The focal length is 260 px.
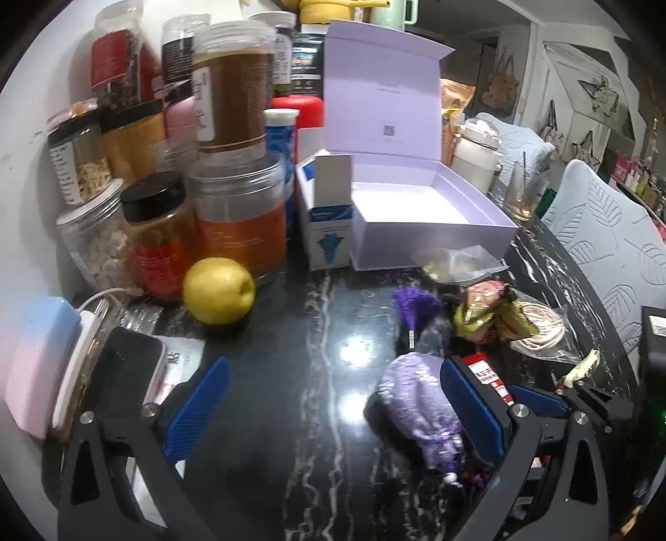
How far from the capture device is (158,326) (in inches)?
7.43

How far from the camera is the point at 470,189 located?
1.142 feet

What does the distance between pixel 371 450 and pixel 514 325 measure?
0.475ft

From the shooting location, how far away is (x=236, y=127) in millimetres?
152

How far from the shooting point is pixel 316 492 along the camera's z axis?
11.8 centimetres

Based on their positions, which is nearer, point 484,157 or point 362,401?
point 362,401

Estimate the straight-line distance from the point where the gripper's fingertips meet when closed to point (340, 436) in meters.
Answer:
0.070

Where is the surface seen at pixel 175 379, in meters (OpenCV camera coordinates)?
(-0.119, 0.075, 0.158)

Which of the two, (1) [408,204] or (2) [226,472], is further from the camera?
(1) [408,204]

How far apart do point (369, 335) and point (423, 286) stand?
89 millimetres

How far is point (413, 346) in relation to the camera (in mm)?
202

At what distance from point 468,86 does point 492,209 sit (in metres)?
0.252

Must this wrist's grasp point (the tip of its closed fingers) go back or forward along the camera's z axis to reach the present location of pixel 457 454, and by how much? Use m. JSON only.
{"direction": "back", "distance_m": 0.018}

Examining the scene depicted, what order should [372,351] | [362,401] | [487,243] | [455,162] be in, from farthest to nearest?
[455,162] → [487,243] → [372,351] → [362,401]

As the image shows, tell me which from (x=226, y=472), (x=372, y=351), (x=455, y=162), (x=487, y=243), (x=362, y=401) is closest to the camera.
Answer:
(x=226, y=472)

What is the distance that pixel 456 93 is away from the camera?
34.7 cm

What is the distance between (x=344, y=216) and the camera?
219 mm

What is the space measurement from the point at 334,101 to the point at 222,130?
0.893 ft

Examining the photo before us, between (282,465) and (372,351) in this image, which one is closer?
(282,465)

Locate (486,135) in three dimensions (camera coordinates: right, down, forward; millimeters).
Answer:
(283, -266, 346)

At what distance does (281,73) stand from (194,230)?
20.9 centimetres

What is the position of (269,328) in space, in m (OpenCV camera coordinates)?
(-0.051, 0.039, 0.204)

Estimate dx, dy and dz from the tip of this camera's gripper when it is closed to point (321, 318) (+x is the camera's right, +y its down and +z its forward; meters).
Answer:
(-0.008, -0.003, 0.085)

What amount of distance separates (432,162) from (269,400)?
0.455 m

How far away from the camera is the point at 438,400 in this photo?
129 mm

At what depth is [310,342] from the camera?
0.198 m

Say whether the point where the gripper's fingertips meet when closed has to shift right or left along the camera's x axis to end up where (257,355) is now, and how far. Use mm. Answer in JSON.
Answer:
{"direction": "left", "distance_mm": 57}
